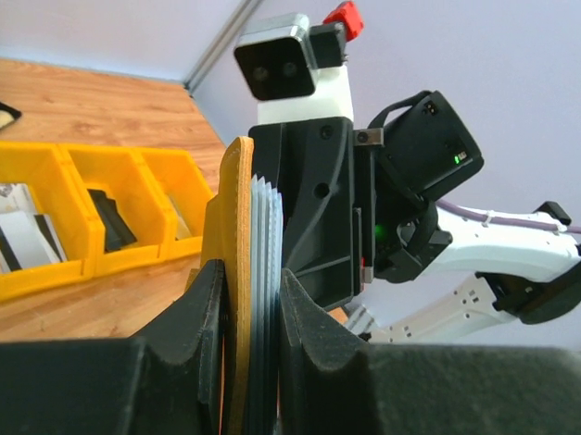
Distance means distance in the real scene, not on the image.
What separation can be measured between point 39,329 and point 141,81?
63.0cm

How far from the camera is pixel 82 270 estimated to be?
1.526 ft

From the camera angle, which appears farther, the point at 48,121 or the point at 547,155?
the point at 547,155

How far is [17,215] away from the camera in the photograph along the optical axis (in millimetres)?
470

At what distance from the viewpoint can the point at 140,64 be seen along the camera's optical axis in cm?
88.3

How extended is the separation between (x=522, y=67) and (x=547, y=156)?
0.167m

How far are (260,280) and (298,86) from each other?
0.506 feet

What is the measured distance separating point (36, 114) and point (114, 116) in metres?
0.156

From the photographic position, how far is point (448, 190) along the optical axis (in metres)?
0.300

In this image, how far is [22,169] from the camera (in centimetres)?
49.0

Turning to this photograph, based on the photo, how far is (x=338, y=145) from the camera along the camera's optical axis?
210 mm

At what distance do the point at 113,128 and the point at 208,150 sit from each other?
9.25 inches

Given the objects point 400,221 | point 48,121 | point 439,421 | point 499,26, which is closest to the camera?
point 439,421

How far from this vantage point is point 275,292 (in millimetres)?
114

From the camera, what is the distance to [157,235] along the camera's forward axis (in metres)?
0.570

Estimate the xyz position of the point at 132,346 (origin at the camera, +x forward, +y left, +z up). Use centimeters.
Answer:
(3.3, 1.4, -1.1)

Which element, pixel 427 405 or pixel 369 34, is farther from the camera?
pixel 369 34

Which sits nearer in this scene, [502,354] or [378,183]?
[502,354]

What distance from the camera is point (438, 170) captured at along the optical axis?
10.92 inches

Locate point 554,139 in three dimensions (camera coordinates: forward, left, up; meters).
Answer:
(0.744, -0.465, 0.138)

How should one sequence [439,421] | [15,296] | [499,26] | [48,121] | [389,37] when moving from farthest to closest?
[389,37] → [499,26] → [48,121] → [15,296] → [439,421]

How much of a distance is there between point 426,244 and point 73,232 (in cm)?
40.7

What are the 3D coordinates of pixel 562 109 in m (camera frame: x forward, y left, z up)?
(0.732, -0.470, 0.187)
